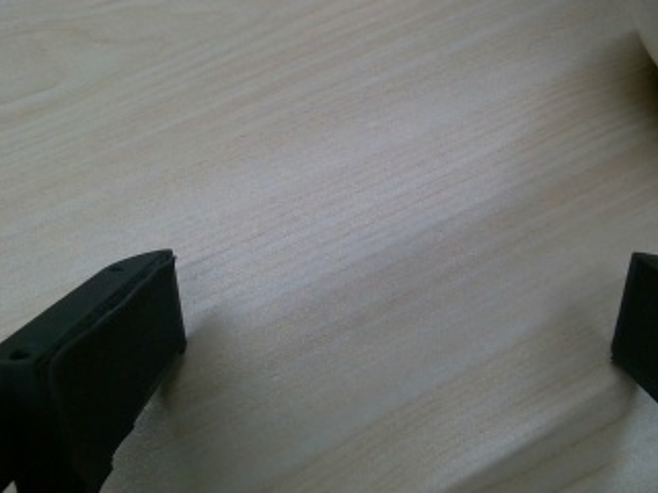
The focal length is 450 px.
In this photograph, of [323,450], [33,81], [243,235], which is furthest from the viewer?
[33,81]

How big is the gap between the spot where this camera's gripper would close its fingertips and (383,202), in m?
0.02

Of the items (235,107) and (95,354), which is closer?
(95,354)

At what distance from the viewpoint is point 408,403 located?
9.2cm

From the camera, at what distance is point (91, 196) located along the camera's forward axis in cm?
11.9

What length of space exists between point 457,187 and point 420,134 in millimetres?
19

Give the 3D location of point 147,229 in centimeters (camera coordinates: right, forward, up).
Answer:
(-4.5, 11.4, 0.4)

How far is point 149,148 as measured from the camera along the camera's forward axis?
0.12 m

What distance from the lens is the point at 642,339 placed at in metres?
0.07

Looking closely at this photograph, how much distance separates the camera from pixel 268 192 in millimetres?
116

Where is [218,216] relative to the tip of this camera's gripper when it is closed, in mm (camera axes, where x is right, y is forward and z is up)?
(-44, 2, 15)

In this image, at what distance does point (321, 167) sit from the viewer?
0.389 feet

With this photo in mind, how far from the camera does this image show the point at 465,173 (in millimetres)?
115

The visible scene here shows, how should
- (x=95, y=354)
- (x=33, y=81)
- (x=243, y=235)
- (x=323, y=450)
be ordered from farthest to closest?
(x=33, y=81), (x=243, y=235), (x=323, y=450), (x=95, y=354)

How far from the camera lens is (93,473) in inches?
2.52

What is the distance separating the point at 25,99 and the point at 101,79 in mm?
22

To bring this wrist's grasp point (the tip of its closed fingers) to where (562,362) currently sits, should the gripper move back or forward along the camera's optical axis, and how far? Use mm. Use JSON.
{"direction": "back", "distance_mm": 20}

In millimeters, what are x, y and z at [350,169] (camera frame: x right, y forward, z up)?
(6, 118, 20)

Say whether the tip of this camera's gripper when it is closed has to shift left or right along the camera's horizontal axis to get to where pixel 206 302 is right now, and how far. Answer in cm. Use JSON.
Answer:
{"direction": "left", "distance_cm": 4.5}

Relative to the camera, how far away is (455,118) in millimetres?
123

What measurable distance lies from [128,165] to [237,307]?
0.171ft

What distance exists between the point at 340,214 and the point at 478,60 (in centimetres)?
6.8

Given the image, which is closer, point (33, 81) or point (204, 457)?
point (204, 457)

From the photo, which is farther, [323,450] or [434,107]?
[434,107]

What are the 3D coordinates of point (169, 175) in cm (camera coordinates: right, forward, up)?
(-4.2, 12.0, 1.9)

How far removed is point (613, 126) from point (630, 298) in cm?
6.5
